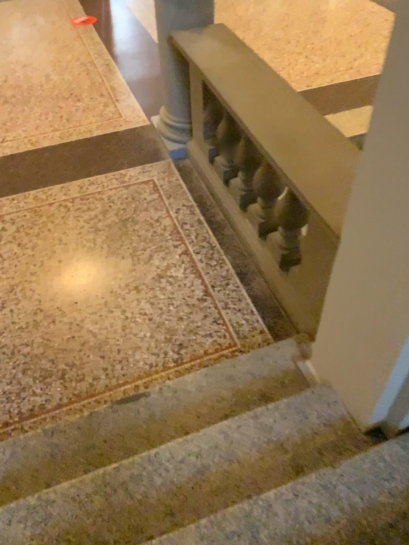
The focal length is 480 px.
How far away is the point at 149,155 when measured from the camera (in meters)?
3.64

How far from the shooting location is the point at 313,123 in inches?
87.5

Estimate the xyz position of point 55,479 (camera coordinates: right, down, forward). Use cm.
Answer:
(-58, 80, 187)

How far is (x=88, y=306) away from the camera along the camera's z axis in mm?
2681

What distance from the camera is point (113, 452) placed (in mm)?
1931

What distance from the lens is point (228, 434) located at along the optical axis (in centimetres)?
181

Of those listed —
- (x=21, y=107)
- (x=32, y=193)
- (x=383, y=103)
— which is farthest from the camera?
(x=21, y=107)

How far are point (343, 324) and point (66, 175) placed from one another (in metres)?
2.52

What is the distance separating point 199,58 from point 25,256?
1571 millimetres

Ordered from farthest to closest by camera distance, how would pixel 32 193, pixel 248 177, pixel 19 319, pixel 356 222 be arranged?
pixel 32 193
pixel 248 177
pixel 19 319
pixel 356 222

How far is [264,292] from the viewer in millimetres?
2671

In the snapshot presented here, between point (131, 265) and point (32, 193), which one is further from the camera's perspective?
point (32, 193)

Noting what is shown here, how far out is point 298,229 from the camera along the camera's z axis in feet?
7.99

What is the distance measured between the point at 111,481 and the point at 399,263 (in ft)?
3.97

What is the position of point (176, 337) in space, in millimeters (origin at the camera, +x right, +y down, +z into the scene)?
(-145, 339, 2519)

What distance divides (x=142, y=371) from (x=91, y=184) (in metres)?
1.62

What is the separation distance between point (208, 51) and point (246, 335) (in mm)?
1670

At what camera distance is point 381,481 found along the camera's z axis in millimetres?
1532

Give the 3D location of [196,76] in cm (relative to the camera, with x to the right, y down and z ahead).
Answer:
(-5, -126, 305)

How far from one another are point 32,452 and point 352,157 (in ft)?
5.94

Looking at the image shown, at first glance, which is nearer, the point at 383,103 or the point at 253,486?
the point at 383,103

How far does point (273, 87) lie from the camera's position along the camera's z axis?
2.47 meters

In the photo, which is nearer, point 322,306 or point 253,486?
point 253,486
